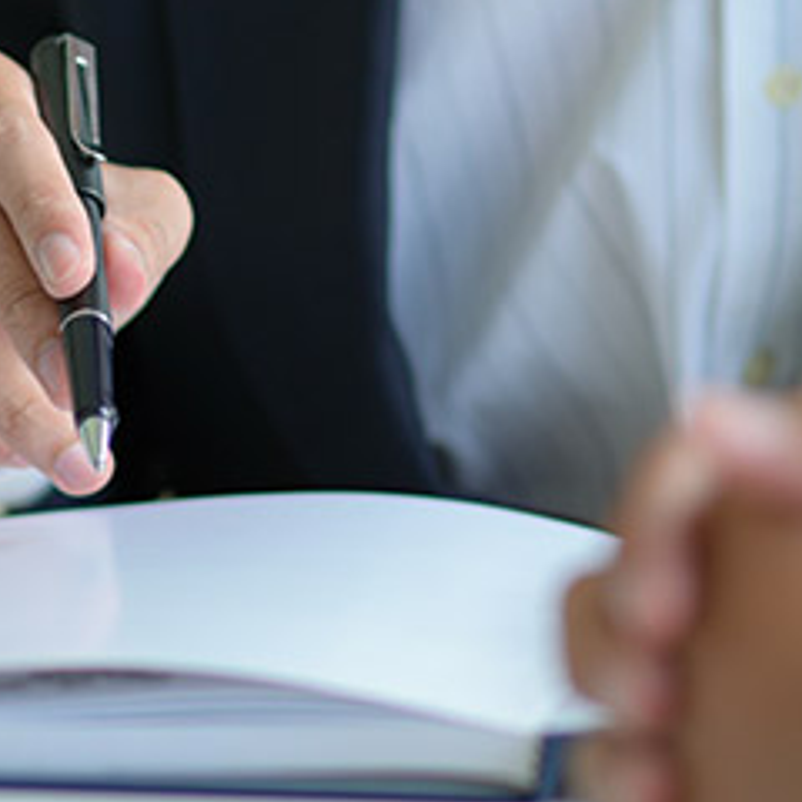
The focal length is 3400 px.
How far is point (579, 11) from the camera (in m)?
1.328
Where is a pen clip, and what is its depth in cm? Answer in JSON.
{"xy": [81, 98], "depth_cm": 101.8}
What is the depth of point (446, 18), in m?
1.335
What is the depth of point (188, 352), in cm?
133.6
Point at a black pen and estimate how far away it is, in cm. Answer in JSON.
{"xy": [88, 178], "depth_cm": 99.7}
